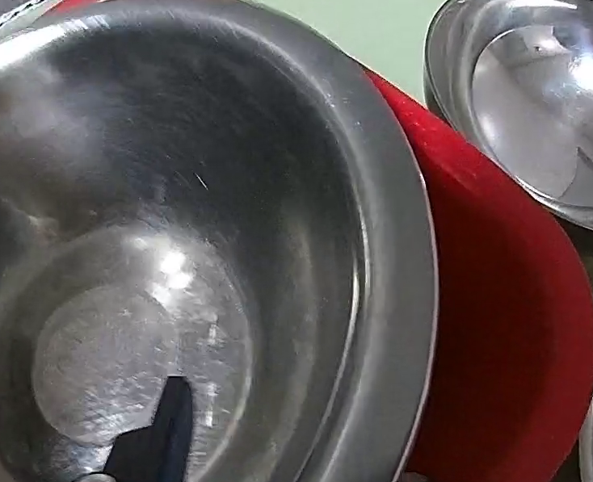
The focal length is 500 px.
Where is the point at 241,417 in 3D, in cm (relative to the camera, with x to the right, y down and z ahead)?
(-1.5, 5.1, 13.7)

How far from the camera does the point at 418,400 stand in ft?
0.265

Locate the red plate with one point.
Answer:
[501,280]

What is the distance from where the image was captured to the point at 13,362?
0.523 ft

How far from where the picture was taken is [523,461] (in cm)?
9.6

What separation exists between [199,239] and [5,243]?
0.079 metres

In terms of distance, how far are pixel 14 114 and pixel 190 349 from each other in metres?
0.110

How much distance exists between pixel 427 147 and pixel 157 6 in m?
0.097

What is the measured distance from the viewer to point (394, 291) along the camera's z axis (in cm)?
9.1

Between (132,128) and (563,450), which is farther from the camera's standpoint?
(132,128)

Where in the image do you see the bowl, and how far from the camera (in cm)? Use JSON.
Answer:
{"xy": [128, 264], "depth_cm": 17.3}

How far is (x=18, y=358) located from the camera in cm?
16.0

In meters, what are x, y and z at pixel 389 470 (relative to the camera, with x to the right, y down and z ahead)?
(0.016, 0.038, 0.075)

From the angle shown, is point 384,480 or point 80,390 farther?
point 80,390

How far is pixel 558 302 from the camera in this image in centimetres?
10.5

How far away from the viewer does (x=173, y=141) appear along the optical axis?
16.4 centimetres

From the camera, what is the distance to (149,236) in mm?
175

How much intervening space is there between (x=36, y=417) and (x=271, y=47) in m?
0.146

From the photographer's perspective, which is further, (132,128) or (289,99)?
(132,128)
